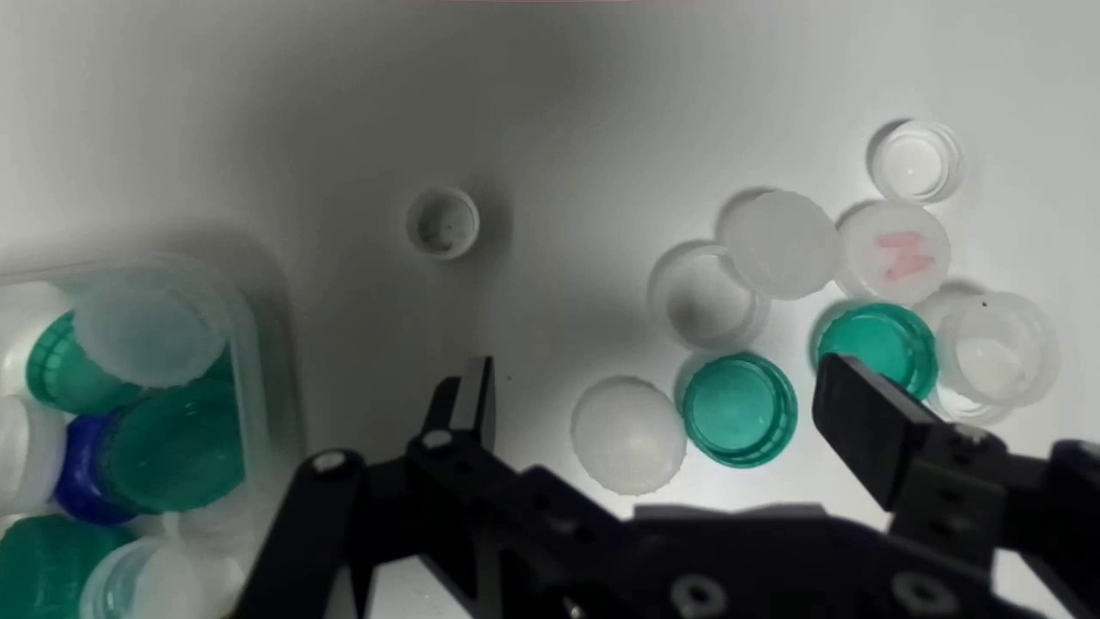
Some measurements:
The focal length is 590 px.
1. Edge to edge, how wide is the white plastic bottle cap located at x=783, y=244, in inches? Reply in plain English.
The white plastic bottle cap located at x=783, y=244: about 1.5 in.
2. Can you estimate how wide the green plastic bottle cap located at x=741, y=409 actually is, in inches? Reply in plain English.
I'd put it at 1.7 in.
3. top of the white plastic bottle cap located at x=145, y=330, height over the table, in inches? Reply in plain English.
Its top is 2.0 in up.
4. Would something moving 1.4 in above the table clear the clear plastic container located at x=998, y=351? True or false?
True
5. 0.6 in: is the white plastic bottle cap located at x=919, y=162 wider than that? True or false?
True
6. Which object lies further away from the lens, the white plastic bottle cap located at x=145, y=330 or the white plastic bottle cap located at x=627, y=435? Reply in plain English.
The white plastic bottle cap located at x=627, y=435 is further.
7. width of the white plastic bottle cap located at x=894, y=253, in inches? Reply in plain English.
About 1.5 in across.
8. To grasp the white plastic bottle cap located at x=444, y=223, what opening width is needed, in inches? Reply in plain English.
I'd put it at 1.1 in.
